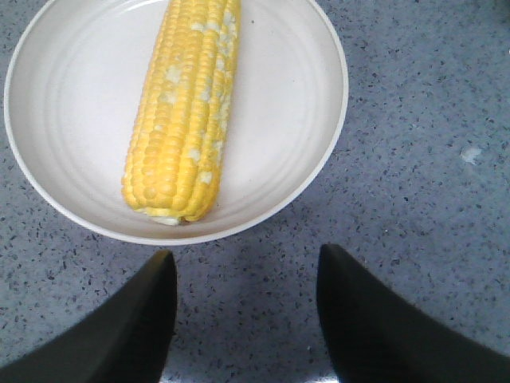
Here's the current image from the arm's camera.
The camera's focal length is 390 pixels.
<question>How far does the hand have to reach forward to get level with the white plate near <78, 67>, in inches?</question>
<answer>Looks like 6.1in.</answer>
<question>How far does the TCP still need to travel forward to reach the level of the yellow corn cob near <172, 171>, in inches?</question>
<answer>2.6in from the fingertips.</answer>
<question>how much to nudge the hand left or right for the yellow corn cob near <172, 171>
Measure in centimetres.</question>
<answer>Approximately 3.3cm to the left.</answer>
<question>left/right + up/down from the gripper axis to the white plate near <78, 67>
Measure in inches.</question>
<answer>It's 4.0in to the left and 1.7in up in the gripper's frame.</answer>
